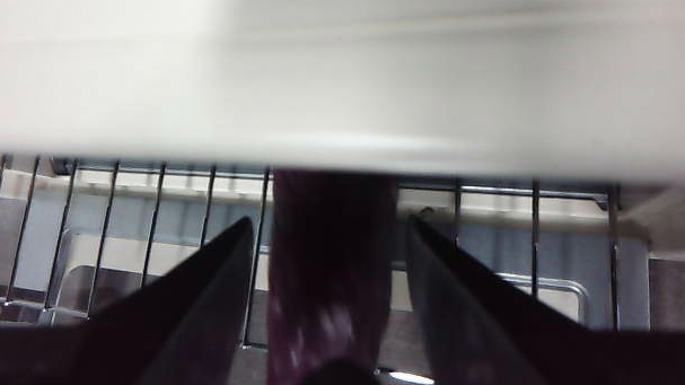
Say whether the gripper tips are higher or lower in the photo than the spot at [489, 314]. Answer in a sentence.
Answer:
In the photo, the gripper tips appear higher than the spot at [489, 314].
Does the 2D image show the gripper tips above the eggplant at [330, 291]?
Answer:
Yes.
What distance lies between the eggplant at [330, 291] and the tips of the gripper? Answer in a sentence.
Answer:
The Euclidean distance from the gripper fingertips to the eggplant at [330, 291] is 1.6 cm.
